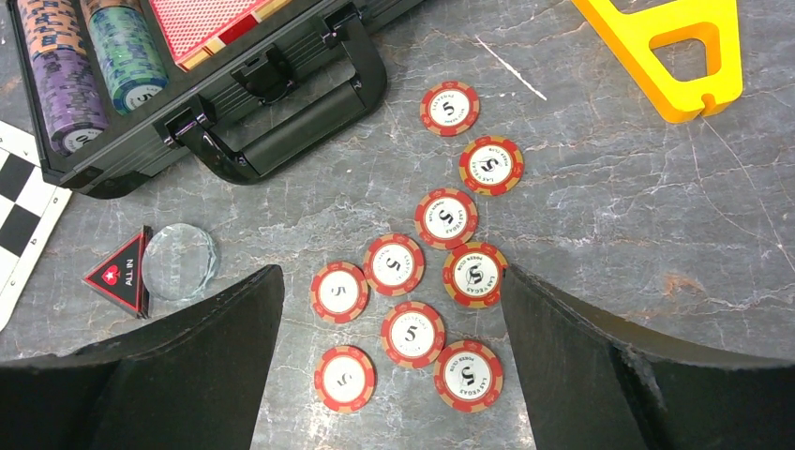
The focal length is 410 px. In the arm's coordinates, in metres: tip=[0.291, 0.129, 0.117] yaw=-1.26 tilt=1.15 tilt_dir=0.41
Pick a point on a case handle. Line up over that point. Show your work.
Case handle: pixel (352, 100)
Going straight down, the gripper lands at: (433, 295)
Offset right in the picture ≈ -0.048 m
Offset up in the picture ≈ 0.127 m
Picture right, in the arm's axes = (cos(yaw), sin(yaw)) = (cos(-1.26), sin(-1.26)) = (0.306, -0.952)
Picture up, in the arm's axes = (-sin(yaw), cos(yaw)) = (0.952, 0.306)
Move = offset right × picture right + offset up × picture up = -0.048 × (0.306, -0.952) + 0.127 × (0.952, 0.306) = (0.106, 0.085) m
Goal = tip + move = (0.291, 0.129) + (0.106, 0.085) = (0.397, 0.214) m
Distance to move = √(0.106² + 0.085²) = 0.136 m
Already lined up (within 0.02 m)? 0.136 ≥ 0.02, so no
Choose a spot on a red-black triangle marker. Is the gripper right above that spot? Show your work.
Red-black triangle marker: pixel (114, 278)
Going straight down, the gripper lands at: (433, 295)
Offset right in the picture ≈ -0.240 m
Offset up in the picture ≈ 0.016 m
Picture right, in the arm's axes = (cos(yaw), sin(yaw)) = (cos(-1.26), sin(-1.26)) = (0.306, -0.952)
Picture up, in the arm's axes = (-sin(yaw), cos(yaw)) = (0.952, 0.306)
Move = offset right × picture right + offset up × picture up = -0.240 × (0.306, -0.952) + 0.016 × (0.952, 0.306) = (-0.058, 0.233) m
Goal = tip + move = (0.291, 0.129) + (-0.058, 0.233) = (0.233, 0.362) m
Distance to move = √((-0.058)² + 0.233²) = 0.240 m
Lined up (within 0.02 m)? 0.240 ≥ 0.02, so no
